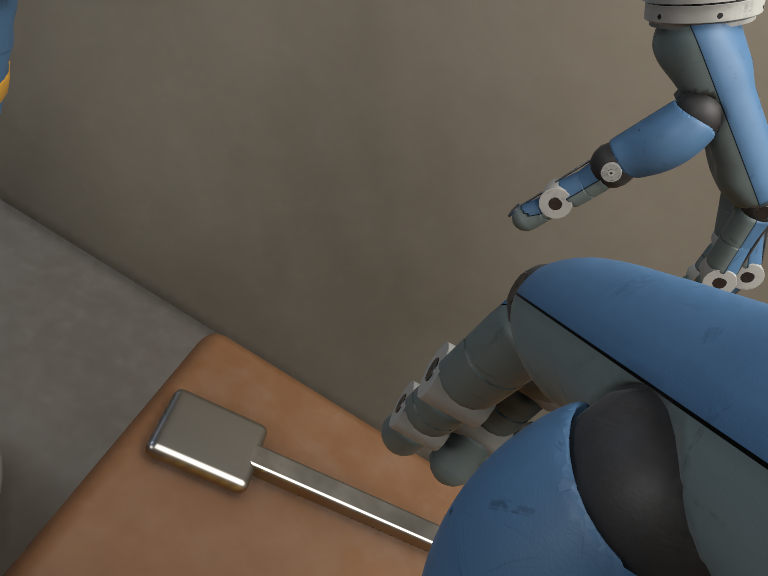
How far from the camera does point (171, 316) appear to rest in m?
1.656

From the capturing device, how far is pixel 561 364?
148mm

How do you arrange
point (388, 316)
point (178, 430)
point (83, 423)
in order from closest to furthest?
point (178, 430) < point (83, 423) < point (388, 316)

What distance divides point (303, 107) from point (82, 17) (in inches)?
20.07

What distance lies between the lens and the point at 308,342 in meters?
1.629

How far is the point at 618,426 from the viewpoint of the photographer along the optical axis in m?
0.109

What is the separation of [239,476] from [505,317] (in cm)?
37.1

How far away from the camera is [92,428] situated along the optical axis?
1338 mm

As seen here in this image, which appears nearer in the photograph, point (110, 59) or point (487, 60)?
point (487, 60)

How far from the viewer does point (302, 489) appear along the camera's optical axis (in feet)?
1.753

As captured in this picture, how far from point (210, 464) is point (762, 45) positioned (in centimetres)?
108.3

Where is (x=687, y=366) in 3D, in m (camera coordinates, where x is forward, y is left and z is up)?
(0.106, -0.052, -0.013)

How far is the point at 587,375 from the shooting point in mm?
134

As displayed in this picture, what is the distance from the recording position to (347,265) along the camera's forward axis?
1471mm

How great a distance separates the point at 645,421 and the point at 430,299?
1356mm

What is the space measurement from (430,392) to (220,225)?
1.333 m

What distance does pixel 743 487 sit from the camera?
85 mm

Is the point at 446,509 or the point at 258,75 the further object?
the point at 258,75

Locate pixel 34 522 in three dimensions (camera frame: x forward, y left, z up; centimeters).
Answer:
(115.8, 65.3, -43.8)

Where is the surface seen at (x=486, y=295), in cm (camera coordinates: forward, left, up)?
(141.8, -23.5, -1.7)

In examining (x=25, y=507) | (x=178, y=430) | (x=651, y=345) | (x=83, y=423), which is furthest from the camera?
(x=83, y=423)

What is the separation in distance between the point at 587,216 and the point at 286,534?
37.88 inches

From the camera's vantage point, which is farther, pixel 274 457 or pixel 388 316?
pixel 388 316
